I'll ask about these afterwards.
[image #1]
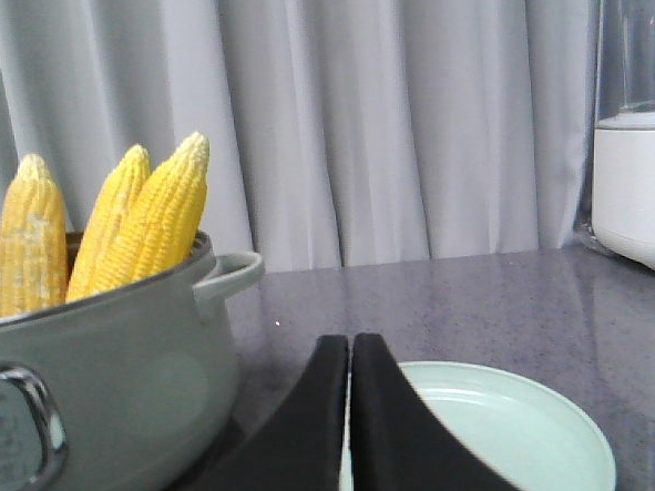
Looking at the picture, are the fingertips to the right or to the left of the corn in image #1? Right
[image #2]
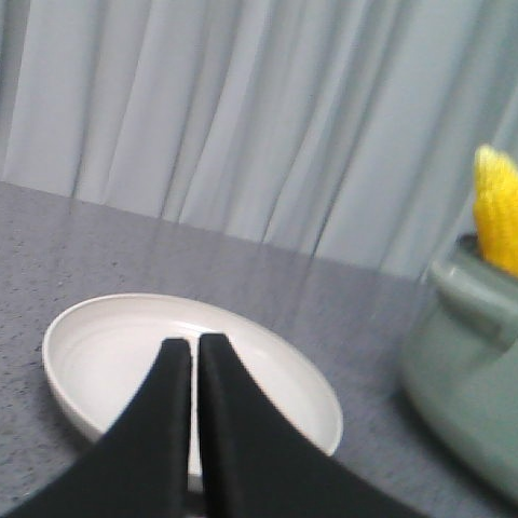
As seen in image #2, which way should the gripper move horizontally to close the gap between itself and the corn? Right
